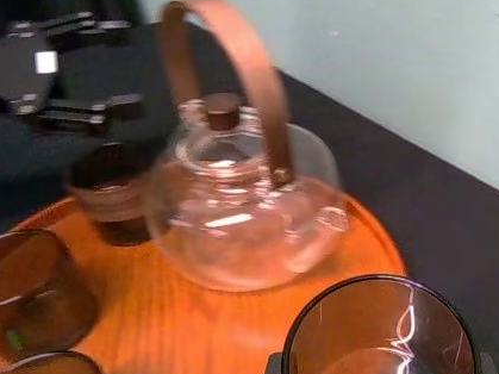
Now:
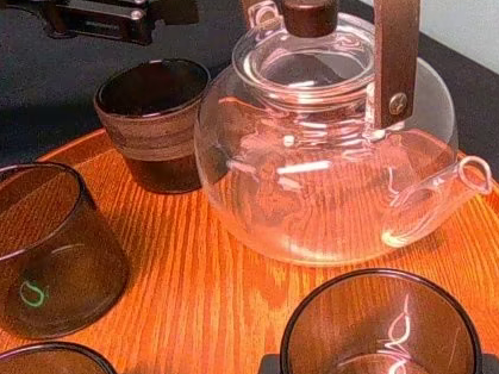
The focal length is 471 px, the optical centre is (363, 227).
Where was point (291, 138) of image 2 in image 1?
[215, 201]
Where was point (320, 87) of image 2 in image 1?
[233, 164]
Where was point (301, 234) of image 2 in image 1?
[231, 268]
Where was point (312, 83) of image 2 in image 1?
[227, 162]
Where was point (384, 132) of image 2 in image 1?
[277, 193]
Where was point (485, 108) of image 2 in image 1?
[379, 159]
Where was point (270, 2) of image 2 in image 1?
[196, 101]
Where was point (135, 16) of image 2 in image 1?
[98, 120]
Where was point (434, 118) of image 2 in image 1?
[318, 178]
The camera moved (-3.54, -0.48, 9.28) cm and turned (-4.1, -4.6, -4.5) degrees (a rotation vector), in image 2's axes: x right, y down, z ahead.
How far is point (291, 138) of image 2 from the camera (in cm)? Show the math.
Same point in image 1: (215, 201)
Lens distortion: small
Corrected for the turn = (215, 201) rotated by (4.1, 4.6, 4.5) degrees = (258, 158)
Disparity in x = 258 - 291 = -33 px
Pixels from centre = 258 - 363 = -105 px
Depth = (focal length * move right - pixels from centre * move ahead) / disparity = (471 * (-3.54) - (-105) * 9.28) / (-33) = (-1667.34 - (-974.4)) / (-33) = -692.94 / (-33) = 21.0 cm
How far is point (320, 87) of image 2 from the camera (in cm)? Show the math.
Same point in image 1: (233, 164)
Lens distortion: small
Corrected for the turn = (233, 164) rotated by (4.1, 4.6, 4.5) degrees = (278, 122)
Disparity in x = 278 - 320 = -42 px
Pixels from centre = 278 - 363 = -85 px
Depth = (focal length * move right - pixels from centre * move ahead) / disparity = (471 * (-3.54) - (-85) * 9.28) / (-42) = (-1667.34 - (-788.8)) / (-42) = -878.54 / (-42) = 20.9 cm
